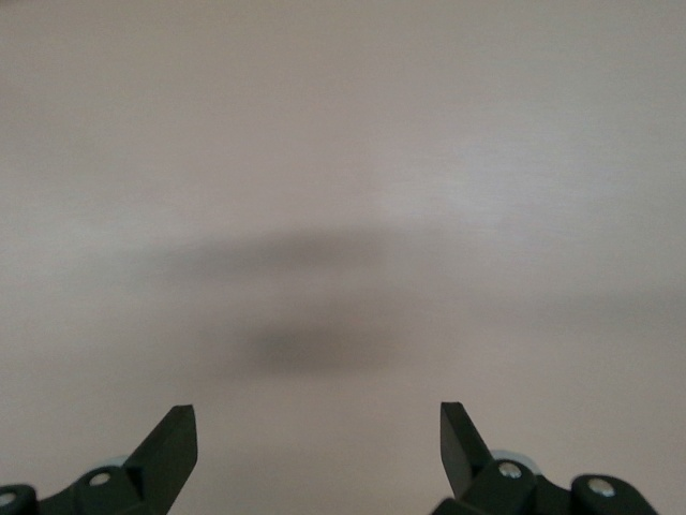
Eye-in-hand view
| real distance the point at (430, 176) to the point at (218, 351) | 232 mm. |
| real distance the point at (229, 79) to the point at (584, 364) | 364 mm. |
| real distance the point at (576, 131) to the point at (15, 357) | 526 mm. |
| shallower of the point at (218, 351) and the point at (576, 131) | The point at (576, 131). |
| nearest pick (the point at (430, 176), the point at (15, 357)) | The point at (430, 176). |
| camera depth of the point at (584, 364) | 321 mm. |
